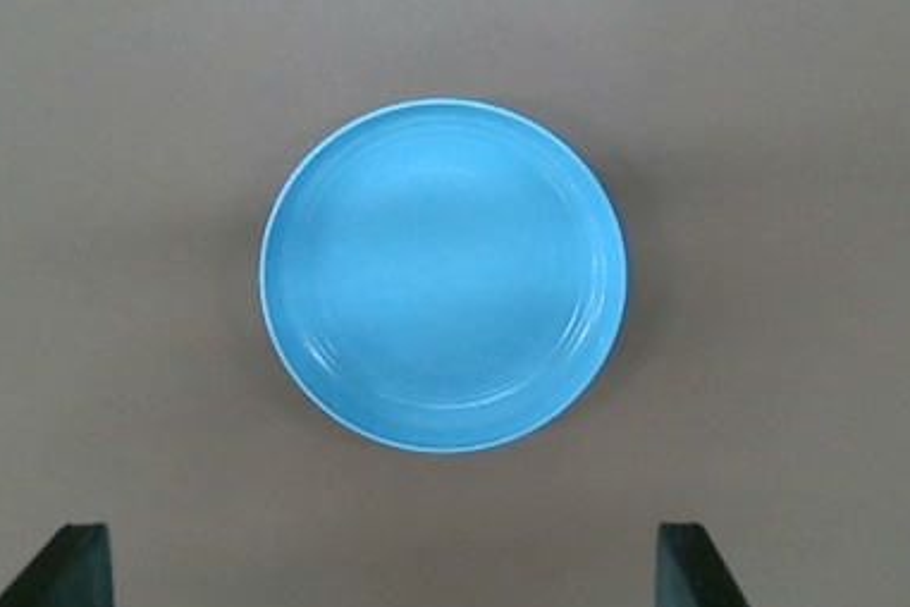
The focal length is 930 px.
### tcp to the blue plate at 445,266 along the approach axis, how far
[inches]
Approximately 13.8 inches

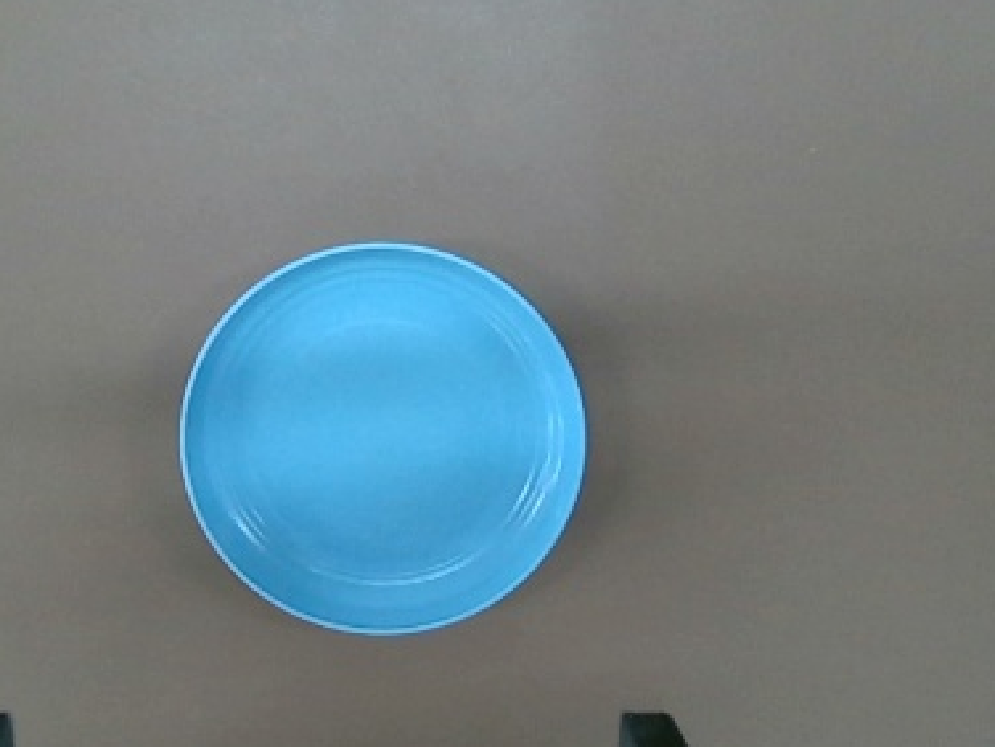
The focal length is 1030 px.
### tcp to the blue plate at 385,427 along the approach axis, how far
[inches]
Approximately 13.9 inches

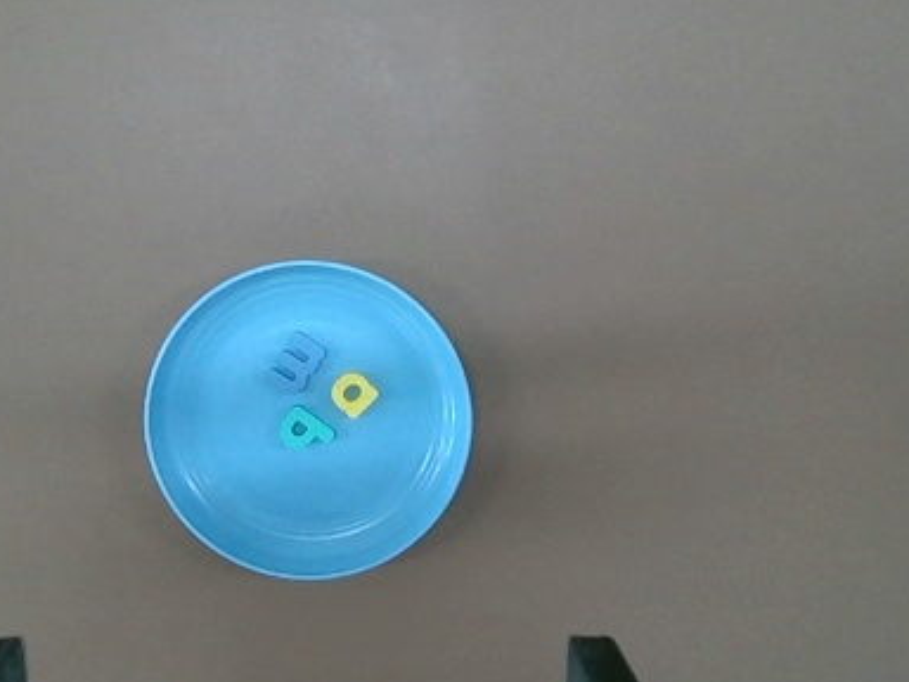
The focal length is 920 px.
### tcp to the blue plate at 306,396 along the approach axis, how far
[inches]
Approximately 15.9 inches

